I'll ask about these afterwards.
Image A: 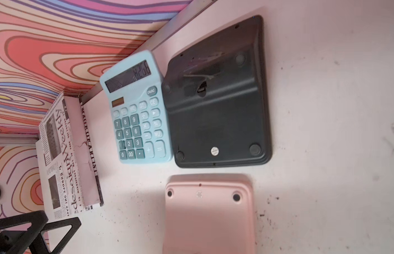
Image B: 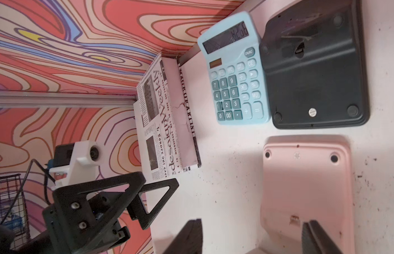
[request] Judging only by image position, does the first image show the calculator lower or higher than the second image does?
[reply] Lower
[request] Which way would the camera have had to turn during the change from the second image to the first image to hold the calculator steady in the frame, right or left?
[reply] Left
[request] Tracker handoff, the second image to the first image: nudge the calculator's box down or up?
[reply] Down
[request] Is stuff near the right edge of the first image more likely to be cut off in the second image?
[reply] Yes
